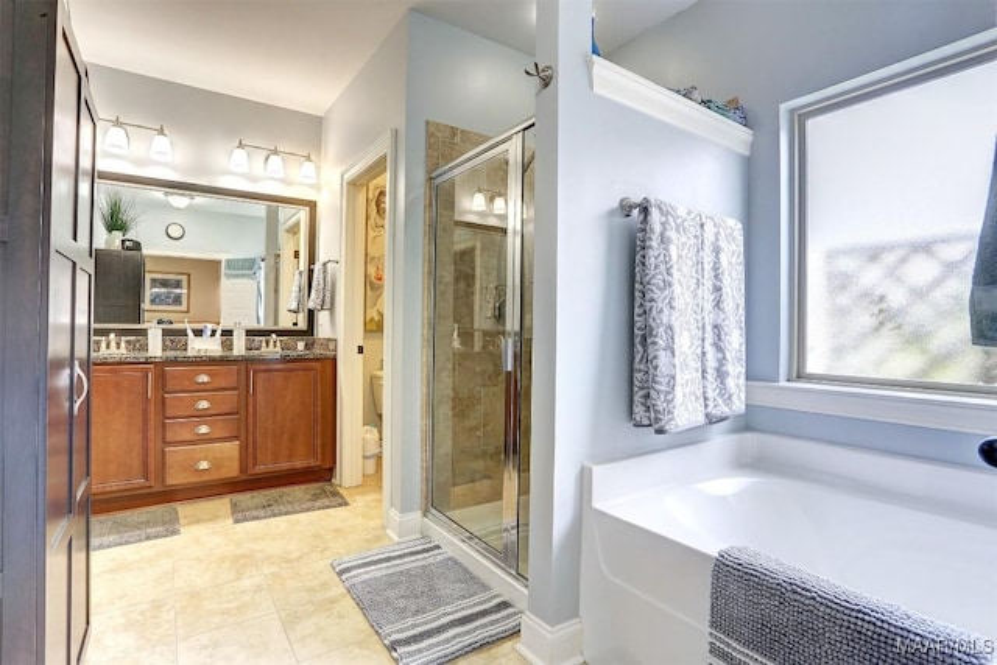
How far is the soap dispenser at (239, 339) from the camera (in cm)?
342.2
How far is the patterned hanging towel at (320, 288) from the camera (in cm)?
351.5
